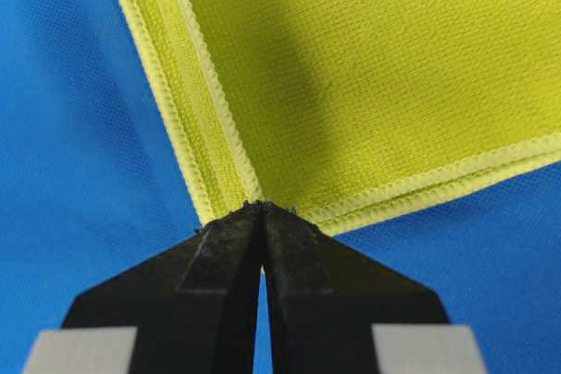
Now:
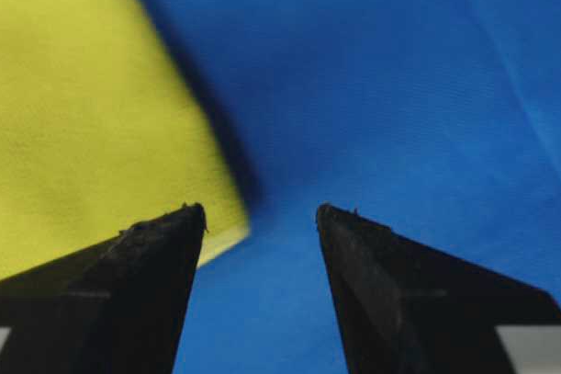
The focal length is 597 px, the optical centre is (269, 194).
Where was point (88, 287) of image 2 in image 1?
on the gripper
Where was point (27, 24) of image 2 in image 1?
out of view
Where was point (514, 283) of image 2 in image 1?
on the gripper
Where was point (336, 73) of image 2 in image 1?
out of view
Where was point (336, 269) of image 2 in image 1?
on the gripper
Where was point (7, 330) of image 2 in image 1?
on the gripper
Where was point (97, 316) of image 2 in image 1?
on the gripper
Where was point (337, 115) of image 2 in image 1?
out of view
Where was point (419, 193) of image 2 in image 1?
out of view
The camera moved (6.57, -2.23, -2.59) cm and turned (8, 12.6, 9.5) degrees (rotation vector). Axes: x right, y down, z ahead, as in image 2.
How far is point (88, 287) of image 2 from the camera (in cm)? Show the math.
Match in image 1: it moves with the camera, so can't triangulate
Depth by eye ≈ 9.0 cm
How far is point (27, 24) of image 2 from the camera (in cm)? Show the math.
Match in image 1: out of view, so can't triangulate
Depth by eye ≈ 22.0 cm
